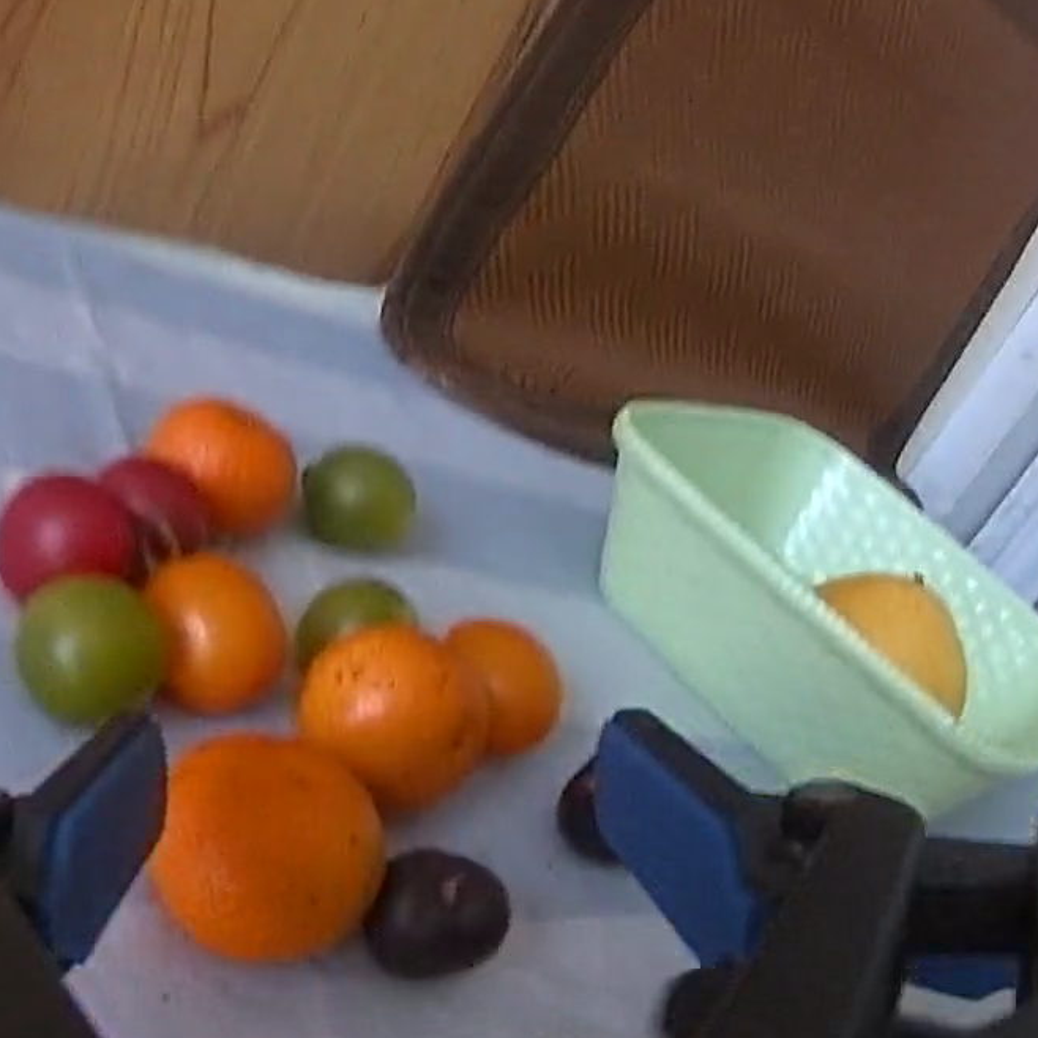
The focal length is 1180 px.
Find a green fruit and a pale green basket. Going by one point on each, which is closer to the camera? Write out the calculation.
Green fruit: at (87, 642), depth ≈ 20.5 cm
Pale green basket: at (709, 543), depth ≈ 33.2 cm
Comparison: 20.5 < 33.2
Answer: green fruit
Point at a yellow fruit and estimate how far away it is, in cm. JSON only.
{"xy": [893, 614], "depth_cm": 30.3}
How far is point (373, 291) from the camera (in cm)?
51.0
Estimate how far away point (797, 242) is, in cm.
55.4
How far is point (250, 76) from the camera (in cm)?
43.1
